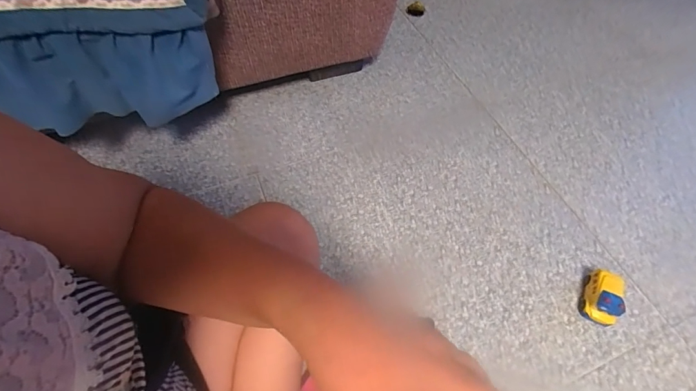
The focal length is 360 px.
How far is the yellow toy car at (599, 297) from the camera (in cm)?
65.3
